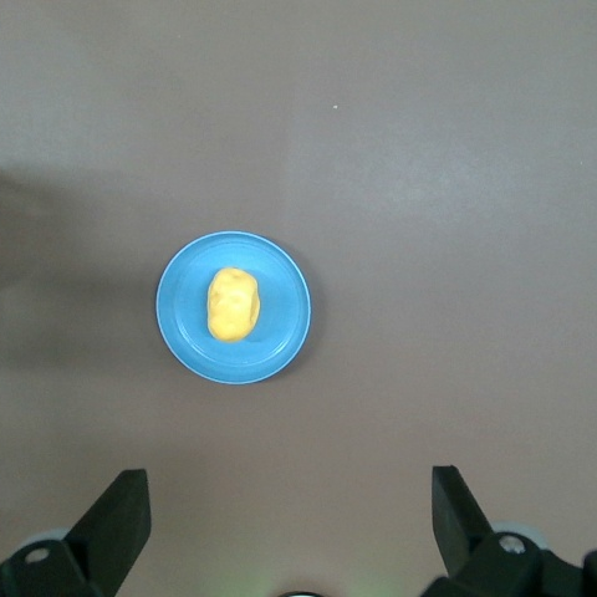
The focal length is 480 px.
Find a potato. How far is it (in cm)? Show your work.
Pixel: (234, 305)
Edges: (233, 268), (233, 341)
Span in the image = 341 − 268 = 73 px
True span ≈ 9.2 cm
Distance = focal length × true span ÷ span in the image = 480 × 9.2 ÷ 73 = 60.5 cm
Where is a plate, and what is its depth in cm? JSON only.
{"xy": [284, 342], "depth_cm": 63.8}
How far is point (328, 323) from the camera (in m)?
0.64
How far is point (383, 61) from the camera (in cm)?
58.9
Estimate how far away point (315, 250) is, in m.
0.63
